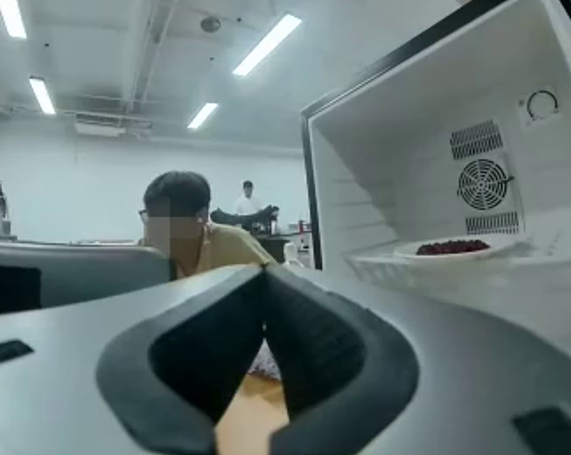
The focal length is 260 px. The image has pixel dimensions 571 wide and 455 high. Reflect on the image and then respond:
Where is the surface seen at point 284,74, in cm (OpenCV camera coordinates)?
(1.3, -265.1, 408.6)

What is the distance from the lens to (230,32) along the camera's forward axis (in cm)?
282.5

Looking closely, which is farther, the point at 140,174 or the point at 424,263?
the point at 140,174

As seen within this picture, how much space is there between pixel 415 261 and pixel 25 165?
6232 millimetres

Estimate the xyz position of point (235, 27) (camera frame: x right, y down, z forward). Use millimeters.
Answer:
(-650, -2583, 2738)

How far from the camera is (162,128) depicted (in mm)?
4870

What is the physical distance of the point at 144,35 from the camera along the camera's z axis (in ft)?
8.182

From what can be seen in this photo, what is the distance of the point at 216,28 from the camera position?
2.057 m

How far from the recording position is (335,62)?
386.0cm

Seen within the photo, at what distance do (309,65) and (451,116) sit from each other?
4.311 meters

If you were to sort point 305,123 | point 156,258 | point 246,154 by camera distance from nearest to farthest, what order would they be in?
point 156,258 → point 305,123 → point 246,154

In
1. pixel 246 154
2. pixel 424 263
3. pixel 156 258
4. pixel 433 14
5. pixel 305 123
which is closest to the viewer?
pixel 156 258

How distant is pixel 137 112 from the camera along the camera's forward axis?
14.475 feet

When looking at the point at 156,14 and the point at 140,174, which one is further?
the point at 140,174

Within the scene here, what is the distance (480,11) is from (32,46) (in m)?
4.715

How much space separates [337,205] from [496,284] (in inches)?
11.59

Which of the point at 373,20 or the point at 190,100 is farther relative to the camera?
the point at 190,100

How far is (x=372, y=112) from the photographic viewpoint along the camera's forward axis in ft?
1.234

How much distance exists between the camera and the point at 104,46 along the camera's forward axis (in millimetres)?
2576

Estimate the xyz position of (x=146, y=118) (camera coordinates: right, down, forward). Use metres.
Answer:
(-2.727, -1.986, 4.398)

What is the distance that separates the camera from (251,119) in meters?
5.384

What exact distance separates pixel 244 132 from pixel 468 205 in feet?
18.210

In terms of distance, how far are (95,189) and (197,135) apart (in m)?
2.376
